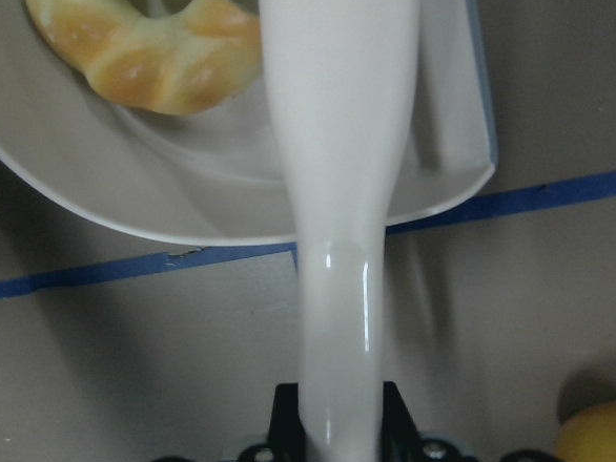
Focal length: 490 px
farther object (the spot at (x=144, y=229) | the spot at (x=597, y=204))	The spot at (x=597, y=204)
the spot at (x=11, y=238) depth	24.5 cm
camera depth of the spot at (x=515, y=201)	19.8 cm
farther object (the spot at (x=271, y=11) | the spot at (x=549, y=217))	The spot at (x=549, y=217)
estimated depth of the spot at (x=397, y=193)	18.4 cm
